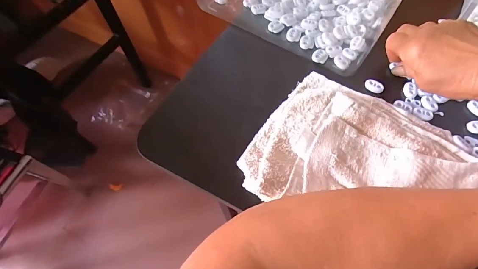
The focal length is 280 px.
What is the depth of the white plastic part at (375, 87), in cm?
34.6
